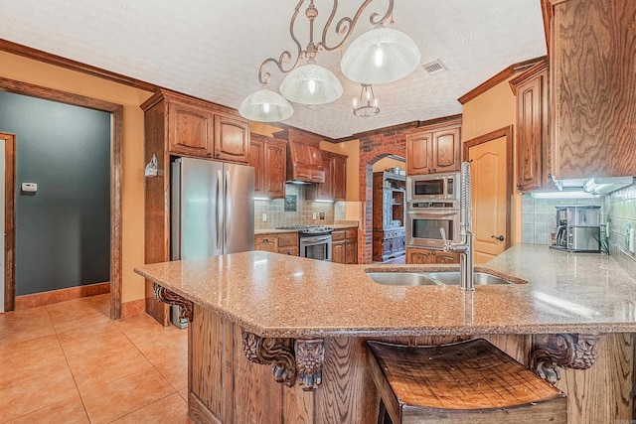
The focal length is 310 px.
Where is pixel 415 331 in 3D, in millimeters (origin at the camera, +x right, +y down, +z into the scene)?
(269, 328, 842)

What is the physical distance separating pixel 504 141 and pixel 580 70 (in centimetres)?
220

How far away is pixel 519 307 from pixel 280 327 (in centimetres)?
78

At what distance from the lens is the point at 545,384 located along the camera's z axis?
82 cm

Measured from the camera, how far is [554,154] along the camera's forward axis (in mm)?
1139

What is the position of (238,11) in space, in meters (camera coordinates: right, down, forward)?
(-0.53, -1.34, 2.04)

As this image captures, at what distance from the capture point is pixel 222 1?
1956 mm

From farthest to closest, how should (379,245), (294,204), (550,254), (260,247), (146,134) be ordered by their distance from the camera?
(379,245) → (294,204) → (260,247) → (146,134) → (550,254)

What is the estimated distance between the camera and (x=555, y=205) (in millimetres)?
2750

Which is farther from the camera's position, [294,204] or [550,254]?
[294,204]

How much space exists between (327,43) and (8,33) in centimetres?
246

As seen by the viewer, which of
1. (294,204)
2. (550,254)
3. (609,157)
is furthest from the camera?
(294,204)

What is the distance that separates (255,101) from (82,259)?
3854 millimetres

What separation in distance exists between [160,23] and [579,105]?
8.26ft

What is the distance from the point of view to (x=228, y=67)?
284cm

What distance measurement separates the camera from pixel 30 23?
2.21m

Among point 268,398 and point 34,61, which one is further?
point 34,61

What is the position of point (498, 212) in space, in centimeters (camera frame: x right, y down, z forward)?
(186, 1, 316)

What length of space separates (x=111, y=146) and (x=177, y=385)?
252 centimetres

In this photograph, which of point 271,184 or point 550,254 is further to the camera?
point 271,184

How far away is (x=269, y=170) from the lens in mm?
4621

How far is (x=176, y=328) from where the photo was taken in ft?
10.1

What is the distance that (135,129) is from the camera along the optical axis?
3359mm
